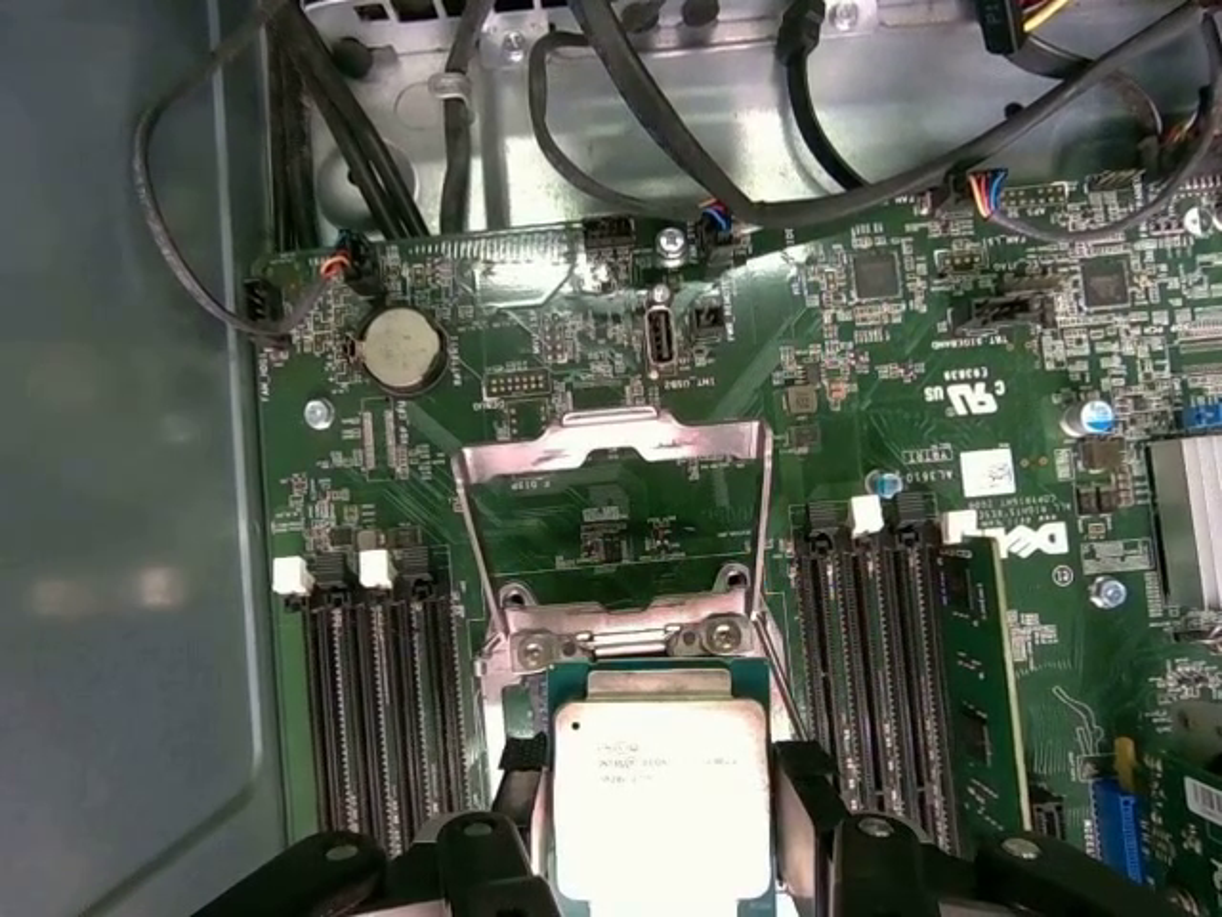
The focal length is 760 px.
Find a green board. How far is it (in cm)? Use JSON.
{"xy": [846, 339], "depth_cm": 19.3}
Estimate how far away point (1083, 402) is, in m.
0.184
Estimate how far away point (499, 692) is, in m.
0.188
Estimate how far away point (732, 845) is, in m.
0.134
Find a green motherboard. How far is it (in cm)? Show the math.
Location: (919, 354)
Edges: (270, 545), (1158, 545)
Span in the image = 1158 - 270 = 888 px
True span ≈ 22.6 cm
Distance = focal length * true span / span in the image = 760 * 22.6 / 888 = 19.3 cm
